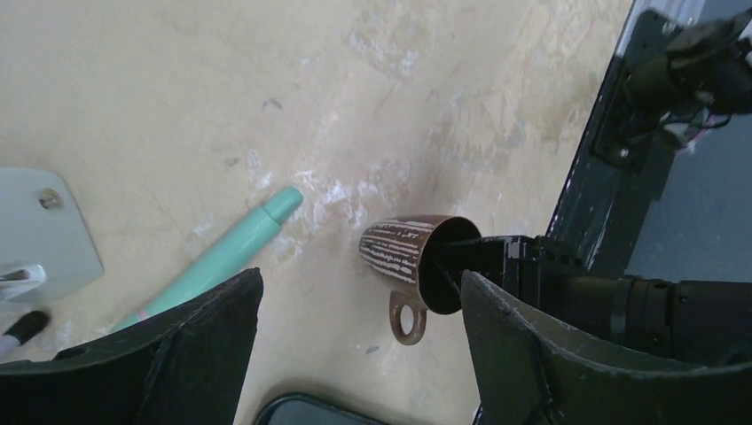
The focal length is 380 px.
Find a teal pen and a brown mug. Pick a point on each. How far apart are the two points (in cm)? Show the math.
Teal pen: at (241, 243), depth ≈ 34.3 cm
Brown mug: at (400, 238), depth ≈ 26.6 cm
Offset in the image plane ≈ 14.0 cm
Depth offset = 34.3 − 26.6 = 7.7 cm
Distance = √(offset in the image plane² + depth offset²) = √(14.0² + 7.7²) = 16.0 cm
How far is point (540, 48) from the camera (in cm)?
44.4
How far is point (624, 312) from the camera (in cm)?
18.3
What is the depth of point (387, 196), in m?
0.40
